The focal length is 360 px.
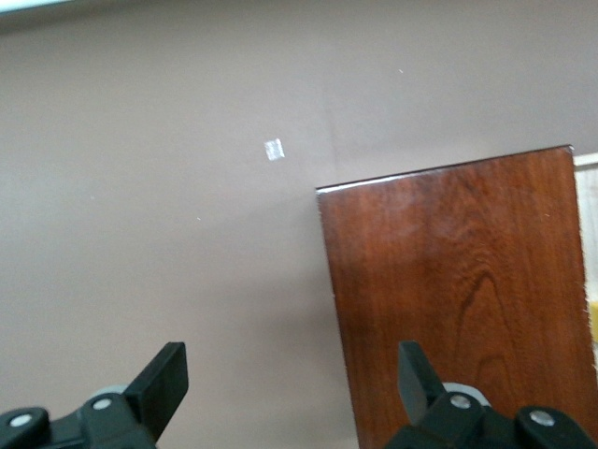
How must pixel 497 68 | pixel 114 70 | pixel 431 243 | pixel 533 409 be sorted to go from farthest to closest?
pixel 114 70 > pixel 497 68 > pixel 431 243 > pixel 533 409

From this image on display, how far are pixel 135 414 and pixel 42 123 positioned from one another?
0.610m

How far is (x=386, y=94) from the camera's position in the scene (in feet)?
1.721

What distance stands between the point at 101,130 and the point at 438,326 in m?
0.547

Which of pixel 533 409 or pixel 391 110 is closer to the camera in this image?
pixel 533 409

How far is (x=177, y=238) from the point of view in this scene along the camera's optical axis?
566mm

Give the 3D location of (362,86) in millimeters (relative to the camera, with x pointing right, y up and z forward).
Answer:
(87, 206, 525)

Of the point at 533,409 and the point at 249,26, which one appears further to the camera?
the point at 249,26

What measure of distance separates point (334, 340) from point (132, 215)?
37.3 cm

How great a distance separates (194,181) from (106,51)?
0.772 feet

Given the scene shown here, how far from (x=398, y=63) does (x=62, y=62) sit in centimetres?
50.6

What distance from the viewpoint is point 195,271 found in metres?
0.569

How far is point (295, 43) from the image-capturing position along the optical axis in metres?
0.525

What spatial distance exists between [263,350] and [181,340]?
5.29 inches

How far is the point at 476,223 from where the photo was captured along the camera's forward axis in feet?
1.132

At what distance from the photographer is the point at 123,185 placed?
0.562 metres

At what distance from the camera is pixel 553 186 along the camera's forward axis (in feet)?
1.116

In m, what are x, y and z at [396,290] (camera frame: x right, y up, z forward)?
(0.093, -0.060, 0.354)

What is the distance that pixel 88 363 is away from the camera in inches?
23.49

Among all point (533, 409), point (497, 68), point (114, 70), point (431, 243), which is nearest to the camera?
point (533, 409)

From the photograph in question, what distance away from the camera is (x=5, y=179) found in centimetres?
57.3

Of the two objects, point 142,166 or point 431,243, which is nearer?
point 431,243

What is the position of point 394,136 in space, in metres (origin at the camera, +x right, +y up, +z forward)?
(0.136, 0.135, 0.530)
